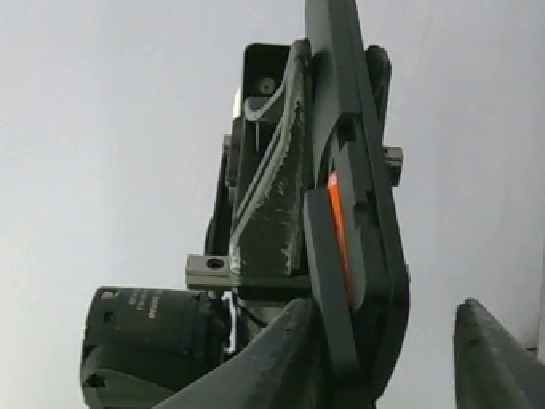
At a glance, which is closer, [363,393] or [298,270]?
[363,393]

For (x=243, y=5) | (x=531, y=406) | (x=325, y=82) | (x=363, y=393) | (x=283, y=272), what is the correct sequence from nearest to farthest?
1. (x=531, y=406)
2. (x=363, y=393)
3. (x=325, y=82)
4. (x=283, y=272)
5. (x=243, y=5)

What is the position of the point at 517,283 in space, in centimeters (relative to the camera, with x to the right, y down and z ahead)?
(25.3, 8.2, 68.1)

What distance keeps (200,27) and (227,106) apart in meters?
0.07

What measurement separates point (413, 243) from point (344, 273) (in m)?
0.55

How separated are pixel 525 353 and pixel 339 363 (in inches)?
1.53

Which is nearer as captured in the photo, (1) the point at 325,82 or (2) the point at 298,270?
(1) the point at 325,82

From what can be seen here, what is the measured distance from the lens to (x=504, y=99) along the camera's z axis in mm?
652

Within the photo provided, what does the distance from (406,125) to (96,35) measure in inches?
11.50

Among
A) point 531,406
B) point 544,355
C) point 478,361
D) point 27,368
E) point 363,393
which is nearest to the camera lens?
point 531,406

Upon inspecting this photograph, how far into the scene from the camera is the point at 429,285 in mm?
685

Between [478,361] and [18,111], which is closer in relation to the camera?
[478,361]

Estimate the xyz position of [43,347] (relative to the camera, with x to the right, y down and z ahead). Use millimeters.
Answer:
(-216, 139, 707)

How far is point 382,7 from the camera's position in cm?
64.5

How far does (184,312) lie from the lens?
317 mm

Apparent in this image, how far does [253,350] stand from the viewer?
4.43 inches

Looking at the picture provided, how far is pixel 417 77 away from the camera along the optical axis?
0.65m

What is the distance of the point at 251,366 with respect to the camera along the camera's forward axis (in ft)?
0.34

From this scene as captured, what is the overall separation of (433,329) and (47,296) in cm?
37.9

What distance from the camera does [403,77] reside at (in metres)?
0.65

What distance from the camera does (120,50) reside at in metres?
0.66

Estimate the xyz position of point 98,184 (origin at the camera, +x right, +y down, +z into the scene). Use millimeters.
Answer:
(-157, -18, 679)

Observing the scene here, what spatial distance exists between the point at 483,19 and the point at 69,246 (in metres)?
0.45
